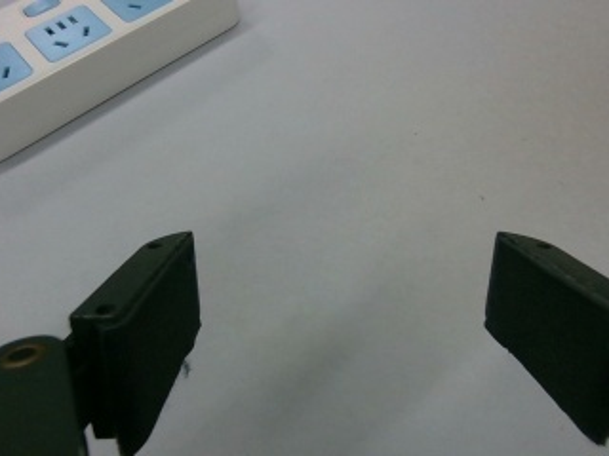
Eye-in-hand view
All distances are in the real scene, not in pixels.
| dist the spot at pixel (295, 107) to the spot at pixel (71, 189) | 11.7 cm |
| viewer distance to the spot at pixel (552, 154) | 19.3 cm |
| the spot at pixel (61, 312) vs the spot at pixel (71, 189) closest | the spot at pixel (61, 312) |
